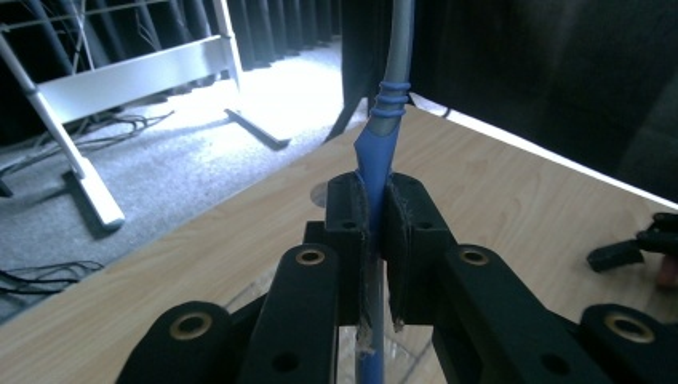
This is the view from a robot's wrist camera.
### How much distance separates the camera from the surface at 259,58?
2.31m

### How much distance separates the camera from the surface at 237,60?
1.70m

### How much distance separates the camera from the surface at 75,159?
1.36m

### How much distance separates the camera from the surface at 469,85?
1.37m

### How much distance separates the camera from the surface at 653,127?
1.03m

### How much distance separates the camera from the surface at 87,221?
1.26m

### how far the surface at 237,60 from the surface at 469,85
1.09m

